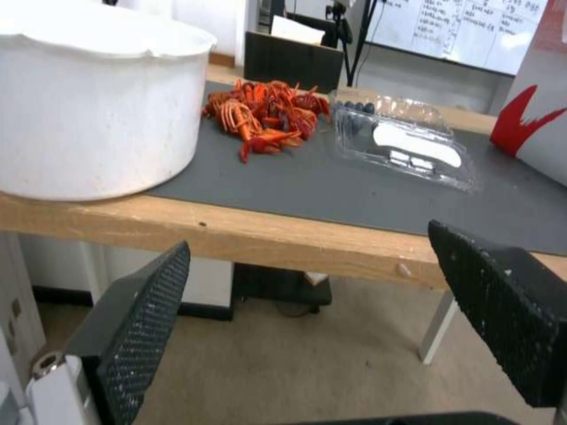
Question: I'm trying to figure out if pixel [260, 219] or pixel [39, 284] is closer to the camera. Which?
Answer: pixel [260, 219]

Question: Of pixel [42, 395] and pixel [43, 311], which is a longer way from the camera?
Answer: pixel [43, 311]

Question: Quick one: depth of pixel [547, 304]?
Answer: about 6.8 centimetres

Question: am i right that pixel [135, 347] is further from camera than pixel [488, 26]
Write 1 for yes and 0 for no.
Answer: 0

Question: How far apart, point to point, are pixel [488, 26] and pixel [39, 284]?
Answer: about 335.0 centimetres

